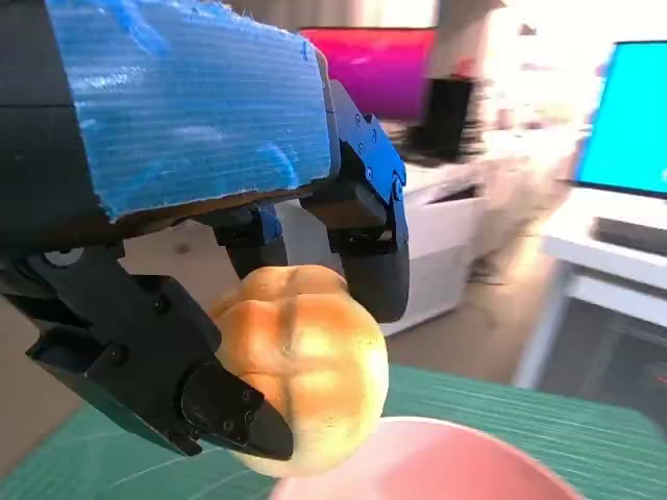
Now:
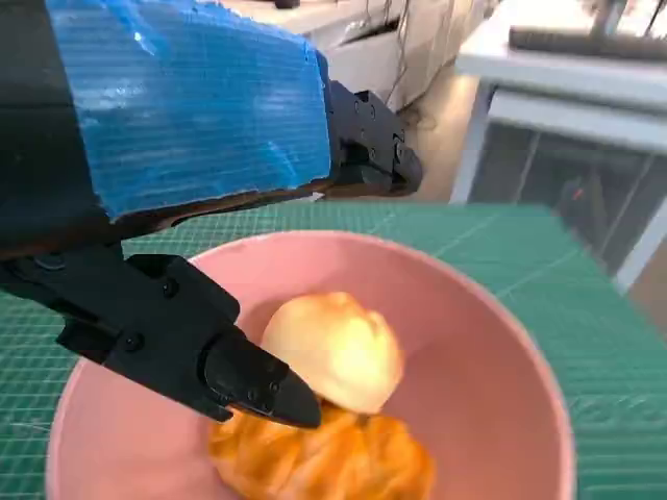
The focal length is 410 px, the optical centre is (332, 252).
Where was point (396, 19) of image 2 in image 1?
[473, 187]
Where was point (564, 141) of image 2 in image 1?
[646, 324]
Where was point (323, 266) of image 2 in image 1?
[438, 452]
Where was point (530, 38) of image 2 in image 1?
[609, 229]
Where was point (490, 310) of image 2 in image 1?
out of view
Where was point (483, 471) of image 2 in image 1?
out of view
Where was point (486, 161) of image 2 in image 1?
[560, 332]
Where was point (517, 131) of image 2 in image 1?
[594, 307]
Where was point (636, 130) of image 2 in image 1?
out of view
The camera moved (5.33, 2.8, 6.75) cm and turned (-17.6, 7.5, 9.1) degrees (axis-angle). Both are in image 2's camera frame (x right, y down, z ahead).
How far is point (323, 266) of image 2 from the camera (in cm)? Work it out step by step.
Match in image 1: (438, 452)
Lens distortion: small
Without the rotation = (438, 452) rotated by (17.6, -7.5, -9.1) degrees = (393, 297)
Shift in x = 393 - 323 = 70 px
Pixels from centre = 393 - 332 = 61 px
Depth = (focal length × move right - pixels from centre × move ahead) / shift = (410 × 5.33 - 61 × 6.75) / 70 = (2185.3 - 411.75) / 70 = 1773.55 / 70 = 25.3 cm
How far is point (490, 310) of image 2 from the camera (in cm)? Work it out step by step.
Match in image 1: out of view, so can't triangulate
Depth by eye ≈ 20.4 cm
